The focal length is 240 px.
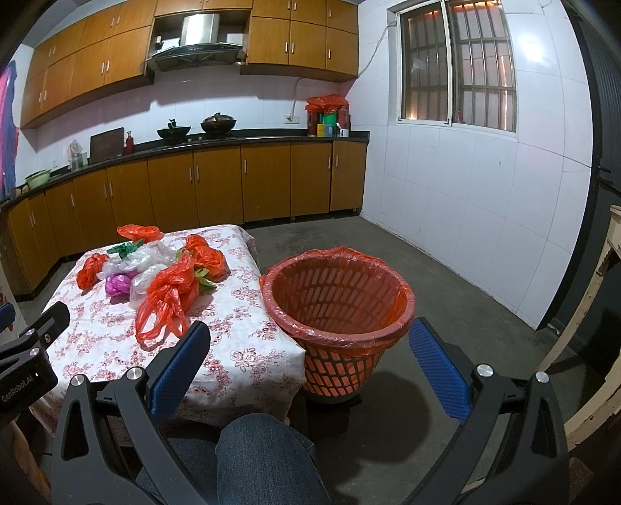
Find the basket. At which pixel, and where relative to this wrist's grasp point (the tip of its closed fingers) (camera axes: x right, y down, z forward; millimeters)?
(338, 303), offset (70, 91, 458)

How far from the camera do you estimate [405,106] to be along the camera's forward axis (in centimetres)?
169.1

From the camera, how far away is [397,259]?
1618mm

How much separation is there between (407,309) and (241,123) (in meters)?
2.316

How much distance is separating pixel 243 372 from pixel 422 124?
1879 mm

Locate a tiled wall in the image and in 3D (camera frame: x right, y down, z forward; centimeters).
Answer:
[485, 218], at (106.8, -20.9, 115.8)

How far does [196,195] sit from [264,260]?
2.540ft

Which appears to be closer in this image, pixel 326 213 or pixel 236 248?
pixel 236 248

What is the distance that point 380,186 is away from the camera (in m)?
2.040

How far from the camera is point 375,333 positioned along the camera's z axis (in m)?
0.328

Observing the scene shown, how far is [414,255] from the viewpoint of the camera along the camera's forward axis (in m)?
1.663

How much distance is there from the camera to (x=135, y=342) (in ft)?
0.909

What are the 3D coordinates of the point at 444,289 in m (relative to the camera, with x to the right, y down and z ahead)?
(0.810, 0.224, 1.272)

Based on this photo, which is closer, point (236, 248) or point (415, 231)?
point (236, 248)

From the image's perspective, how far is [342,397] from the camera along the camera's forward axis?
45.0cm

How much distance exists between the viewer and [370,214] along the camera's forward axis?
7.441ft

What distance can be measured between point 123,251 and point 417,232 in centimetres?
183.8

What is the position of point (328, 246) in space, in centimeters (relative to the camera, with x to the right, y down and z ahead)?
(14.0, -4.1, 176.0)

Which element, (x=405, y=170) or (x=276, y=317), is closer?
(x=276, y=317)
